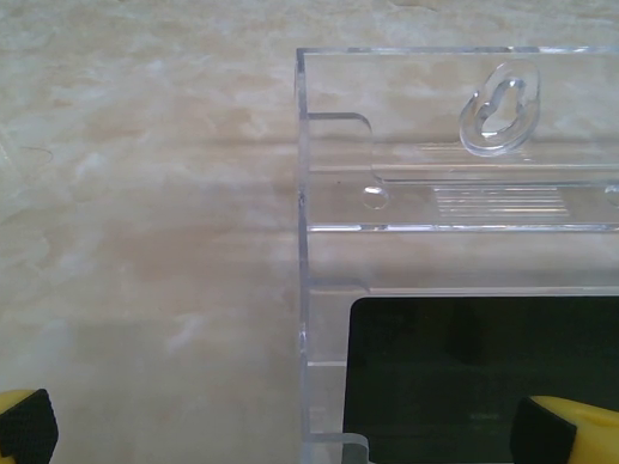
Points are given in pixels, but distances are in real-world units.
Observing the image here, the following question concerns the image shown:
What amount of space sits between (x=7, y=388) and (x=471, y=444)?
0.480 ft

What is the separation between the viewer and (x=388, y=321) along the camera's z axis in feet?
0.330

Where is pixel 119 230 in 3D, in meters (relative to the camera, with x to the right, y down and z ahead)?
(-0.081, -0.001, 0.196)

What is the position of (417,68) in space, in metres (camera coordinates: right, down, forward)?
(0.062, -0.095, 0.280)

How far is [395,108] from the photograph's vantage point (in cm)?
25.5

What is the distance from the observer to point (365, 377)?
10.5cm

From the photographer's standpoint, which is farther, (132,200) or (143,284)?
(132,200)

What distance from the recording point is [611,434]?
0.248 ft

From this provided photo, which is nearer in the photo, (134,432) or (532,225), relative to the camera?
(134,432)

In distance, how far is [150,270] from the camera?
18.4cm

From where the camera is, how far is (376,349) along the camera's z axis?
4.05 inches

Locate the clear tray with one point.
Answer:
(316, 170)

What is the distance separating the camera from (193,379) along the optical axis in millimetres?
157

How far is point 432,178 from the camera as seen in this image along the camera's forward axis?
0.222 meters

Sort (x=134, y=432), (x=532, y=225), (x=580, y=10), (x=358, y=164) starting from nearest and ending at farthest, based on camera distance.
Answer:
(x=134, y=432), (x=532, y=225), (x=358, y=164), (x=580, y=10)

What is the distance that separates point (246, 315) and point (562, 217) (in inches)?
5.61

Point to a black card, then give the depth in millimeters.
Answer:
[478, 373], 106 millimeters

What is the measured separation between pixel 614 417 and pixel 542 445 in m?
0.013
